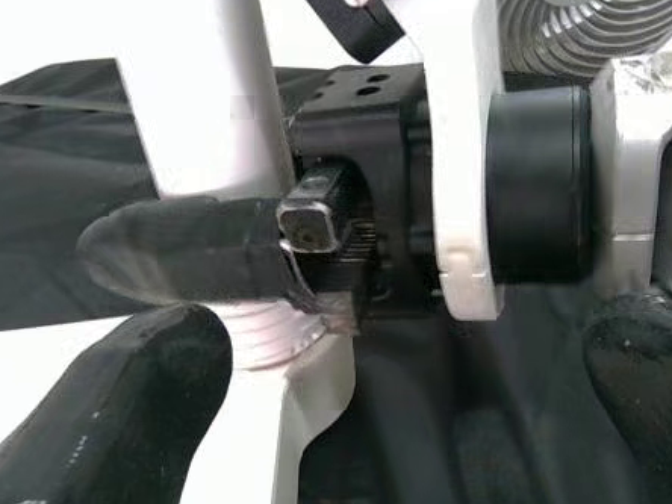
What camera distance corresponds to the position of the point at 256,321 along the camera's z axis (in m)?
0.170

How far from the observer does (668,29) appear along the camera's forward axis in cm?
43.5

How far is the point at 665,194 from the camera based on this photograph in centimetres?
10.8

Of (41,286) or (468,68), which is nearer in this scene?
(468,68)

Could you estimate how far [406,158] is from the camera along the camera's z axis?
0.121 m

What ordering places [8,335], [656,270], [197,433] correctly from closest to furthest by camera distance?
1. [197,433]
2. [656,270]
3. [8,335]

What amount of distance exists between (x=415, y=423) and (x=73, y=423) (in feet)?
0.464

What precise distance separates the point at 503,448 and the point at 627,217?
95 mm

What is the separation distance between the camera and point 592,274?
0.400 ft

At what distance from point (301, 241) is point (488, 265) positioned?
36 mm

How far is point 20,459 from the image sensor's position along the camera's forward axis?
0.060 m

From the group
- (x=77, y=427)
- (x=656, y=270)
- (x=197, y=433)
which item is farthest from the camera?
(x=656, y=270)

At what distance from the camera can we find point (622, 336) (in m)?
0.085

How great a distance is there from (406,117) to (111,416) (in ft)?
0.264

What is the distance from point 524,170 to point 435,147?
1.7cm

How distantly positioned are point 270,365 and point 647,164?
11.5cm

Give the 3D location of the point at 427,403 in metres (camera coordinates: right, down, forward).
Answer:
(0.030, 0.049, 0.196)

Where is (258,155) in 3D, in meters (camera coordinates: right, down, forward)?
(-0.018, -0.023, 0.149)

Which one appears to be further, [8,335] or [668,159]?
[8,335]

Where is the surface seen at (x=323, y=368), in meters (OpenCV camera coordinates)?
(-0.004, 0.035, 0.185)

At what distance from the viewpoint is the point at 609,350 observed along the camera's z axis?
89mm

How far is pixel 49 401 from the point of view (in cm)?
6.9
